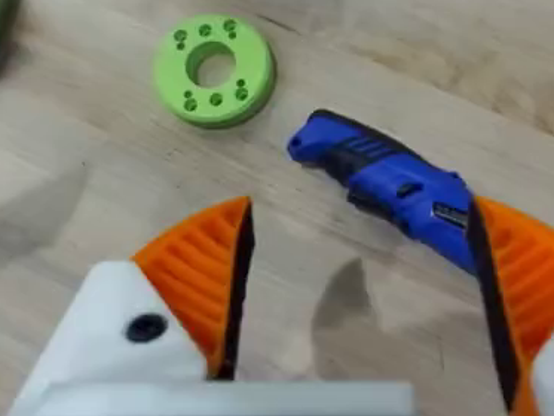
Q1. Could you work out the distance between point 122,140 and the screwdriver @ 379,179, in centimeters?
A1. Around 20.5 cm.

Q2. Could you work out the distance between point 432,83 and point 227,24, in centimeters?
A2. Around 16.3 cm.

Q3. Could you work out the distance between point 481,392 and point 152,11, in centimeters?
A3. Around 38.4 cm.

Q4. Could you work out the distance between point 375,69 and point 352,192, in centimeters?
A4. Around 10.8 cm.

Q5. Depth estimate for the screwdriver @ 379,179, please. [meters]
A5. Around 0.355 m.

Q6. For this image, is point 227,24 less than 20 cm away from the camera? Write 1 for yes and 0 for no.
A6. 0

